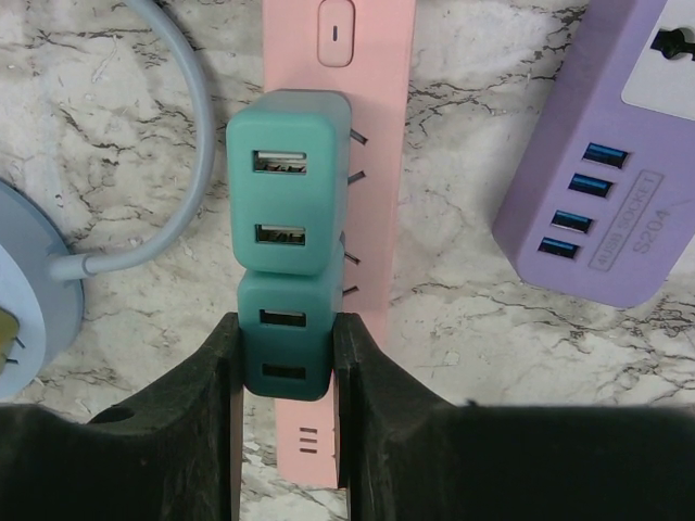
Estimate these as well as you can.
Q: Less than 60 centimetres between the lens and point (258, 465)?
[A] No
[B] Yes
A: B
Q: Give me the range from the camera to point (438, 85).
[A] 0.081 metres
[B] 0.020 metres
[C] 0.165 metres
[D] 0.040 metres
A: C
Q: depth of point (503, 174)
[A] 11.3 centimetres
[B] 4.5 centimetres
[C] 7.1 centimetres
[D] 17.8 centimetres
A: D
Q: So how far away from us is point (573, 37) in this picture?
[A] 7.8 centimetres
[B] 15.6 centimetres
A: B
